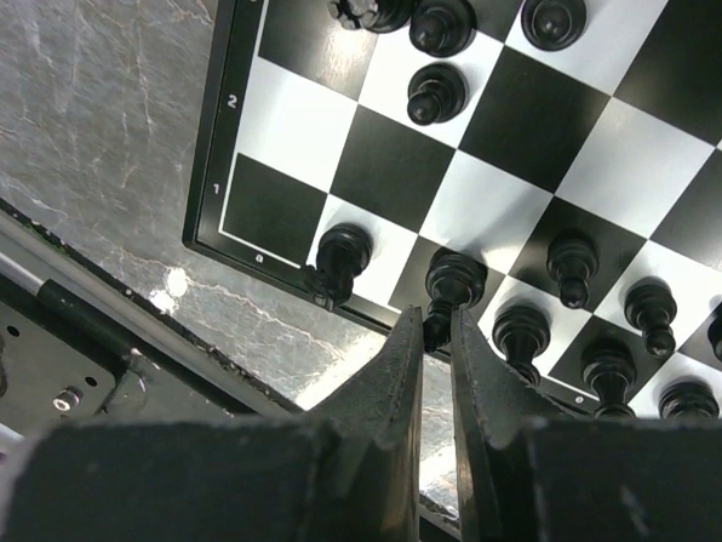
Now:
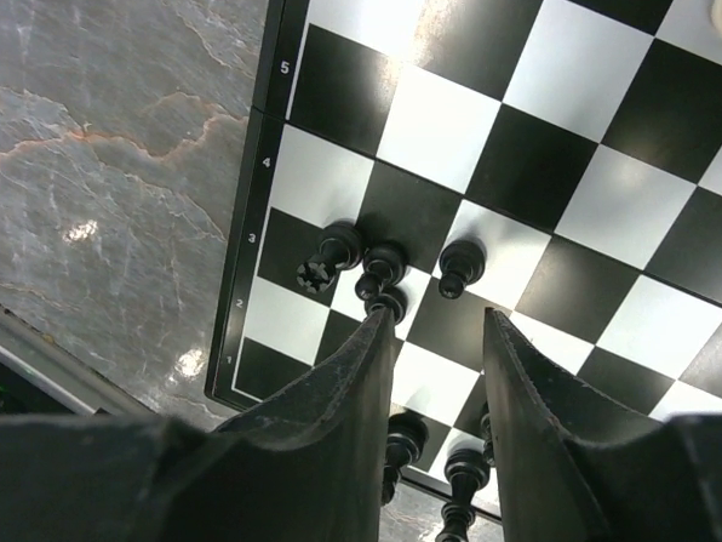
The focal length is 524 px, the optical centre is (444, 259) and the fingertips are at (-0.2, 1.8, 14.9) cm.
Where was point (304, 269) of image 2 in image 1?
out of view
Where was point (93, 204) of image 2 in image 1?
out of view
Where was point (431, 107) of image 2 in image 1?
out of view
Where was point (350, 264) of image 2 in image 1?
[394, 21]
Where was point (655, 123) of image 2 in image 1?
out of view
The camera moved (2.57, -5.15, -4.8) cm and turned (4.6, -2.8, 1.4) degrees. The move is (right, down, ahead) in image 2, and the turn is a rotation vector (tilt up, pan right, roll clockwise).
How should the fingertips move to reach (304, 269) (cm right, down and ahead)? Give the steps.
In image 1: out of view, so can't triangulate
Estimated depth ~ 16.9 cm
Right of the camera = (x - centre x) * depth / focal length = (304 - 444) * 16.9 / 524 = -4.5 cm
Down from the camera = (y - centre y) * depth / focal length = (269 - 259) * 16.9 / 524 = 0.3 cm
Offset = (right, down, depth) - fingertips = (-4.5, 0.3, 16.9) - (-0.2, 1.8, 14.9) = (-4.3, -1.5, 2.0) cm
Would closing now pinch that exact spot? no
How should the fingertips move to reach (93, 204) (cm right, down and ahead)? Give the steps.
In image 1: out of view, so can't triangulate
Estimated depth ~ 22.6 cm
Right of the camera ~ -15.3 cm
Down from the camera ~ -2.4 cm
Offset = (right, down, depth) - fingertips = (-15.3, -2.4, 22.6) - (-0.2, 1.8, 14.9) = (-15.1, -4.2, 7.7) cm
Would closing now pinch that exact spot? no
